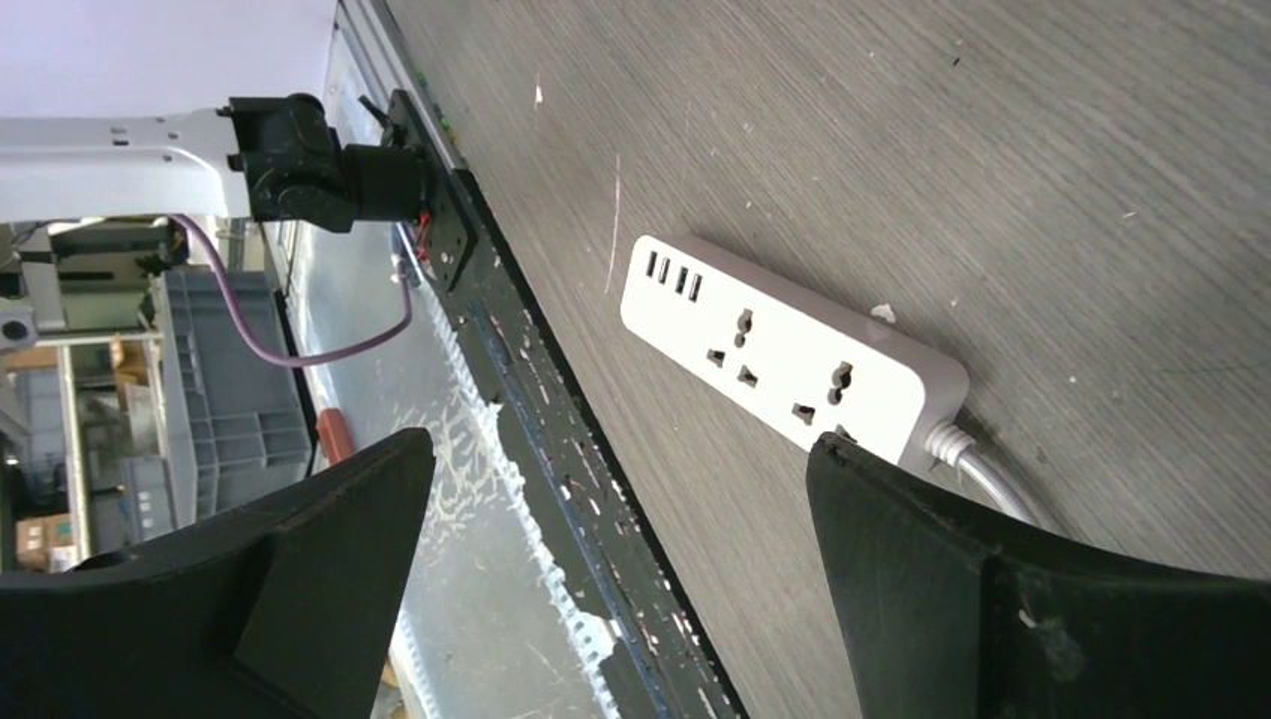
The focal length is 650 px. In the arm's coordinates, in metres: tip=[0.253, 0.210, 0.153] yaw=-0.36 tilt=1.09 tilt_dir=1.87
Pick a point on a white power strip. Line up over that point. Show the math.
White power strip: at (819, 367)
Going straight down, the gripper lands at: (874, 396)
Error right in the picture ~ -0.023 m
Error up in the picture ~ 0.008 m
Picture right, in the arm's axes = (cos(yaw), sin(yaw)) = (cos(-0.36), sin(-0.36)) = (0.936, -0.352)
Picture up, in the arm's axes = (-sin(yaw), cos(yaw)) = (0.352, 0.936)
Move = error right * picture right + error up * picture up = -0.023 * (0.936, -0.352) + 0.008 * (0.352, 0.936) = (-0.019, 0.016) m
New position = tip + move = (0.253, 0.210) + (-0.019, 0.016) = (0.234, 0.226) m
Length of the move = sqrt((-0.019)**2 + 0.016**2) = 0.025 m
Lined up to begin with (within 0.02 m)? 0.025 >= 0.02, so no
